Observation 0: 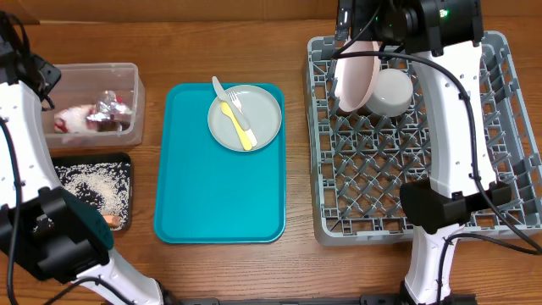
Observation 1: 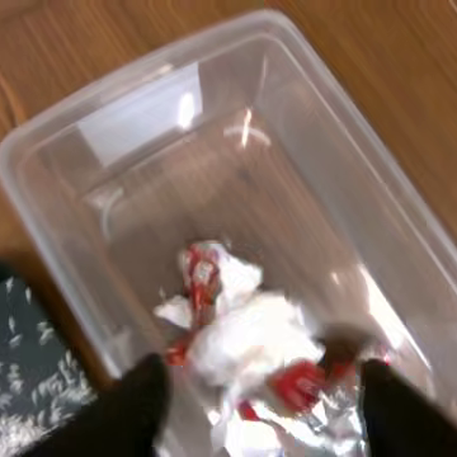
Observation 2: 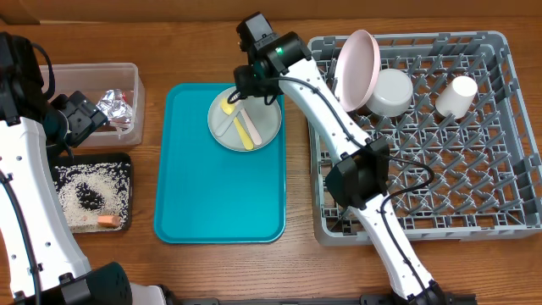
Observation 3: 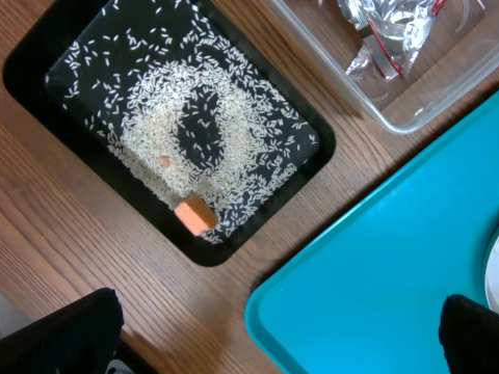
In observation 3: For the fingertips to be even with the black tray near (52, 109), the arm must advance 10 inches.
